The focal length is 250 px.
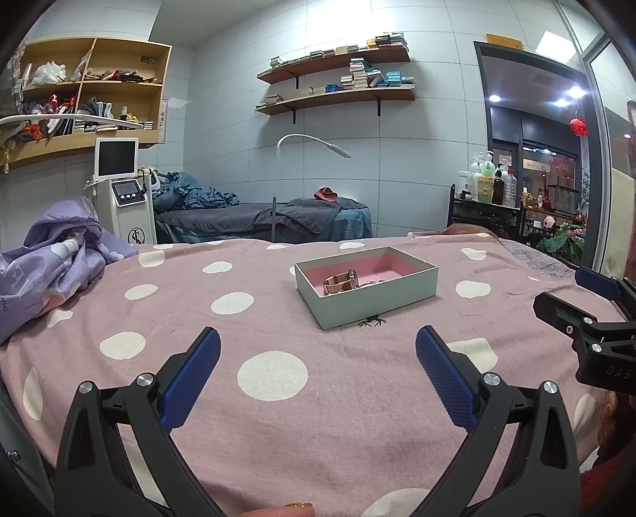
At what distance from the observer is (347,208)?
1.244 metres

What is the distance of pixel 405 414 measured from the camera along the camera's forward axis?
159 millimetres

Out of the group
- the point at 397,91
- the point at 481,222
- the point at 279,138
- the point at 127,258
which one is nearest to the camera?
the point at 127,258

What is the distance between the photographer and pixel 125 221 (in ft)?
3.604

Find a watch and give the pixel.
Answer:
(341, 281)

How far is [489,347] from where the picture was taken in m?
0.207

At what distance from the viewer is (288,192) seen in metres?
1.905

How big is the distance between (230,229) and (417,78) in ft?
5.052

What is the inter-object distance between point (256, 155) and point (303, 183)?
1.833 ft

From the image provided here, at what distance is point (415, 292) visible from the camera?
0.345 meters

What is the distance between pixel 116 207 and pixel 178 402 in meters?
1.494

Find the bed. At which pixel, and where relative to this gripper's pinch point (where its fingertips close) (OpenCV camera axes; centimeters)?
(278, 418), offset (-3.1, 9.5, 3.4)

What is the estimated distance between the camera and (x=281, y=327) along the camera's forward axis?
1.007 ft

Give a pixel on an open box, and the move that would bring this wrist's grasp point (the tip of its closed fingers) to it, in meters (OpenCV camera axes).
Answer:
[366,294], offset (0.065, 0.015, 0.185)

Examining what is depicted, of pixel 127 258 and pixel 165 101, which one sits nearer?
pixel 127 258

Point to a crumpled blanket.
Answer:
(52, 263)

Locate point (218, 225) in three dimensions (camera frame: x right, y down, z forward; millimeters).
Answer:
(-573, -183, 1338)

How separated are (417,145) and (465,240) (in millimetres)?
1037

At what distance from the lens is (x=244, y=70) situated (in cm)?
179.5

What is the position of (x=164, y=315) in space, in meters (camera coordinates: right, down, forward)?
(-0.231, 0.089, 0.310)

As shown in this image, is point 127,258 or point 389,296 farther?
point 127,258
